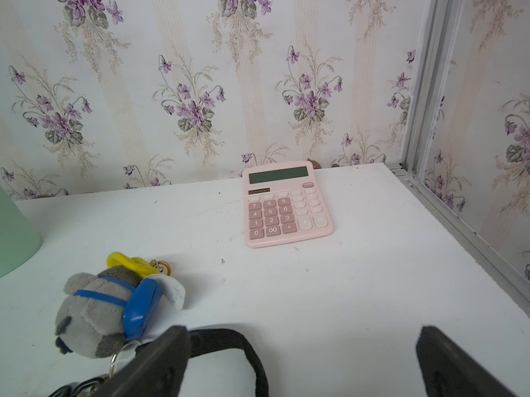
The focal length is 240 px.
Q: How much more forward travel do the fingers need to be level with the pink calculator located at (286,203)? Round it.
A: The pink calculator located at (286,203): 25 centimeters.
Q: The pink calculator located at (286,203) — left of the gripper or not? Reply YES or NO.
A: YES
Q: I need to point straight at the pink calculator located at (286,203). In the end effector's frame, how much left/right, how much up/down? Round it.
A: Go 2 centimeters left and 7 centimeters down.
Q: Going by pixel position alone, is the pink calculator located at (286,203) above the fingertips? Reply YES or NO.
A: YES.
